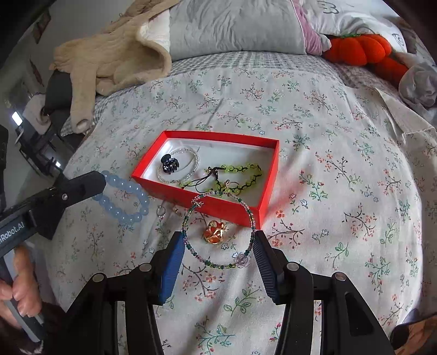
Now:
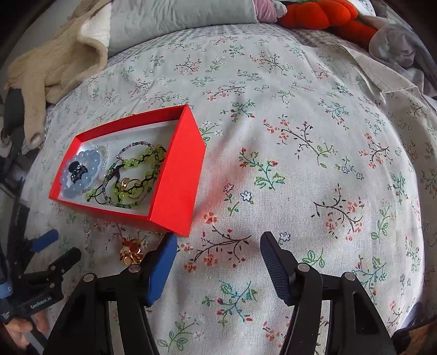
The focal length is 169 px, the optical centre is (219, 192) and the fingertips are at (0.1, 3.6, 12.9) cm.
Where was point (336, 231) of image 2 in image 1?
[356, 233]
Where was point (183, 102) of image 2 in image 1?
[256, 127]
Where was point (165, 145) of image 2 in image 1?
[259, 161]
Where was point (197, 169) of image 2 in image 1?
[274, 181]
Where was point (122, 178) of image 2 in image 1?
[225, 179]
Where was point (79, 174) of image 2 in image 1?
[171, 165]
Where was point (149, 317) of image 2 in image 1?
[220, 286]
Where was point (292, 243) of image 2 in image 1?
[329, 237]
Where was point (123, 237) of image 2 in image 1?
[205, 222]
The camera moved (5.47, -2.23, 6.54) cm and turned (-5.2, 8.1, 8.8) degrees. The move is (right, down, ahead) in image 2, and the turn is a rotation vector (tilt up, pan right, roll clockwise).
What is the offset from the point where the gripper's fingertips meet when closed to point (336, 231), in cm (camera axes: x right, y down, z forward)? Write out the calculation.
Same point in image 1: (356, 233)
Lens distortion: large, but it mostly cancels out here
Without the rotation = (356, 233) rotated by (5.2, -8.1, -8.8) degrees = (322, 197)
Shift in y = 197 - 231 = -34 px
Pixels from centre = 197 - 192 = 5 px
Depth = (focal length * move down - pixels from centre * move ahead) / shift = (169 * (-2.23) - 5 * 6.54) / (-34) = (-376.87 - 32.7) / (-34) = -409.57 / (-34) = 12.0 cm
Right of the camera ≈ 10.3 cm
Down from the camera ≈ 3.5 cm
Offset = (right, down, depth) - fingertips = (10.3, 3.5, 12.0) - (0.1, 3.6, 12.9) = (10.2, -0.1, -0.9) cm
Between the fingers? no
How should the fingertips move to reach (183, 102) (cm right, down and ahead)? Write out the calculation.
Same point in image 1: (256, 127)
Lens distortion: too large to triangulate
Depth by eye ≈ 20.4 cm
Right of the camera ≈ -4.8 cm
Down from the camera ≈ -12.3 cm
Offset = (right, down, depth) - fingertips = (-4.8, -12.3, 20.4) - (0.1, 3.6, 12.9) = (-4.9, -15.9, 7.5) cm
Between the fingers? no
